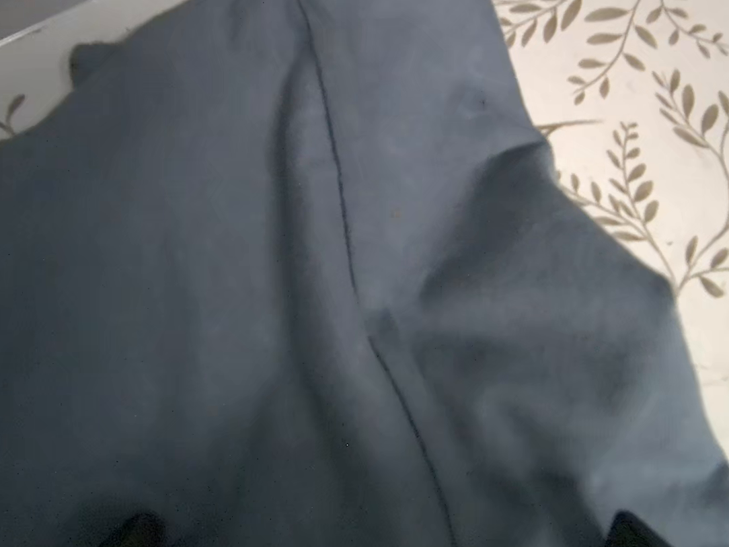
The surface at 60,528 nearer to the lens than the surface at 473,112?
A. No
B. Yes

B

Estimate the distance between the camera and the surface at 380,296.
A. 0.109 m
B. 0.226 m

A

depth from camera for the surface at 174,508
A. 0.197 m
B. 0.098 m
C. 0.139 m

B

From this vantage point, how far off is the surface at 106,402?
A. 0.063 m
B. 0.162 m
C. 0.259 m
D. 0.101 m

D

